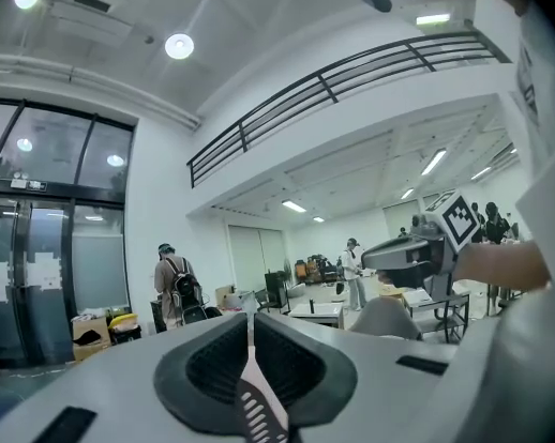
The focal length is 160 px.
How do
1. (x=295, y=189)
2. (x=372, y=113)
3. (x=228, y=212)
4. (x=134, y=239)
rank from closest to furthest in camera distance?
(x=372, y=113), (x=134, y=239), (x=295, y=189), (x=228, y=212)

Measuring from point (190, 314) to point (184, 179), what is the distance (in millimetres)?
2893

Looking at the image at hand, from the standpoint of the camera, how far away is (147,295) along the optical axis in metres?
1.897

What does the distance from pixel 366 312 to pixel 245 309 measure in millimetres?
2742

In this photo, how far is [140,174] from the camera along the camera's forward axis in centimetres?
231.6

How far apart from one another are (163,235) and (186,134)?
2.790m

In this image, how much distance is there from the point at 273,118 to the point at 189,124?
8.050 feet

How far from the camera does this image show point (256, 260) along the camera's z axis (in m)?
4.666

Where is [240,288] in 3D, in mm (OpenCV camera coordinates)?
(-904, 1702, 3803)

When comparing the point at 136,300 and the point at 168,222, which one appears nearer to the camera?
the point at 136,300

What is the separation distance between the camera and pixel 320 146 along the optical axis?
75.53 inches

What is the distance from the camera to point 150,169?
2.513m

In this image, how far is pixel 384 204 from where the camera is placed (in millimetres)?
5879

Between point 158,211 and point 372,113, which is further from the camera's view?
point 158,211

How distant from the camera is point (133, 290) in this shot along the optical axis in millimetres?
1735

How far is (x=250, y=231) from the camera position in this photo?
15.635 feet

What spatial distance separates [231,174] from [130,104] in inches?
119.65

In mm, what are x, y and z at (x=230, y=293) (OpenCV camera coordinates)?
(-1013, 1631, 3304)

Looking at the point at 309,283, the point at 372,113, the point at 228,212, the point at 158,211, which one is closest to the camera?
the point at 372,113

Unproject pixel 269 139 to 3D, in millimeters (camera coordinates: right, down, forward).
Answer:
(-87, -1166, 2190)

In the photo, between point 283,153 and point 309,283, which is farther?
point 309,283

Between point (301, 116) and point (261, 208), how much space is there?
262.4cm

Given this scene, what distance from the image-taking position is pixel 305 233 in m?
6.617
